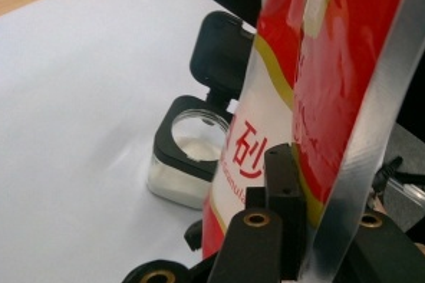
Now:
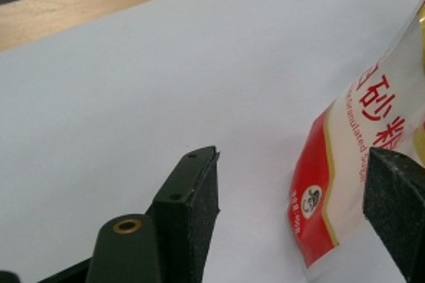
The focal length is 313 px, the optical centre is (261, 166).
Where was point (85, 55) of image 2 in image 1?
out of view
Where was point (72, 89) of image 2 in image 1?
out of view
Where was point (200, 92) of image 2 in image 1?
out of view
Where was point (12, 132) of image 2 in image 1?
out of view
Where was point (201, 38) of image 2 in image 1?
out of view
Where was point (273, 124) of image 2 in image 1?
[14, 228]
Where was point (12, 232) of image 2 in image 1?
out of view
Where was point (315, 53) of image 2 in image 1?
[74, 123]
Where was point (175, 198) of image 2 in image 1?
on the gripper
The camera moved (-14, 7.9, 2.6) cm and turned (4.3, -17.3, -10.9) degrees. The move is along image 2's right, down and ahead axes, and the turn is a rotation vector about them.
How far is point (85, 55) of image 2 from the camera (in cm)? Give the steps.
Match in image 1: out of view, so can't triangulate
Depth ≈ 26.8 cm
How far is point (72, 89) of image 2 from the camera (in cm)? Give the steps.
Match in image 1: out of view, so can't triangulate
Depth ≈ 24.9 cm
